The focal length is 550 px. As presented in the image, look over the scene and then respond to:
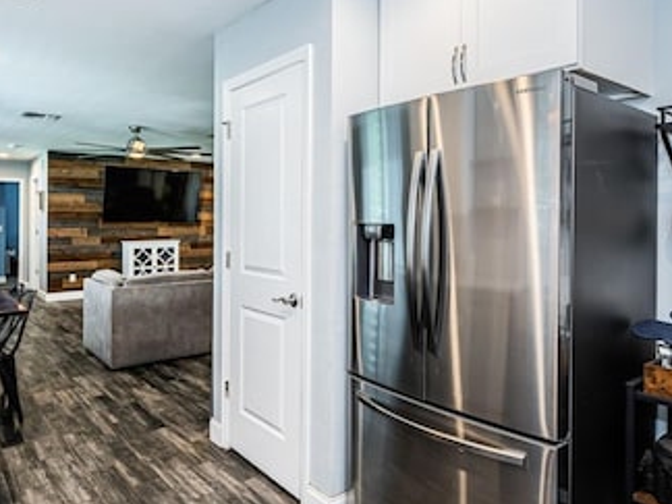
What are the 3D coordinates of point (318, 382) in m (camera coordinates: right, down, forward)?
(-0.09, 0.59, 2.51)

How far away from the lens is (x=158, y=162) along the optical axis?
907 cm

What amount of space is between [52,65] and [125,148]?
171 inches

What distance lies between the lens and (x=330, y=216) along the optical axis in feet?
8.04

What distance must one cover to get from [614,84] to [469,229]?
794 mm

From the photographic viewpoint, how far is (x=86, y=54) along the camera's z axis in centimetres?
369

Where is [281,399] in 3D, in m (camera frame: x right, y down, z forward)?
(-0.28, 0.73, 2.74)

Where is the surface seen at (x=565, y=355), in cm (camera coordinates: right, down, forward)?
(69, 31, 171)

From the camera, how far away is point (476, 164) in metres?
1.87

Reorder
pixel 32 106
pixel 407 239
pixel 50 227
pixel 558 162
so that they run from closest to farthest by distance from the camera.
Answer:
pixel 558 162 → pixel 407 239 → pixel 32 106 → pixel 50 227

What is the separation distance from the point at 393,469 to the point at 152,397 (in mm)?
2484

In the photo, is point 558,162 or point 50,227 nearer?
point 558,162

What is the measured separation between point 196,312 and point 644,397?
400cm

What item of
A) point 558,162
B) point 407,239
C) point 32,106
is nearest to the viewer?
point 558,162

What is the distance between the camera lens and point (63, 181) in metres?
8.34

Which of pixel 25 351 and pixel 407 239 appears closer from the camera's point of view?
pixel 407 239

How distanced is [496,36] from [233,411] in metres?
2.33

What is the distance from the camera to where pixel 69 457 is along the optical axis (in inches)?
120

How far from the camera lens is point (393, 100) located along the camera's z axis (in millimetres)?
2469

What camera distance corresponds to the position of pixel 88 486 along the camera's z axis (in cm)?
273

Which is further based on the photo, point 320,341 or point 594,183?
point 320,341

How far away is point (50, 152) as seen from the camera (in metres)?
8.20

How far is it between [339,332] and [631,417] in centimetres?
114
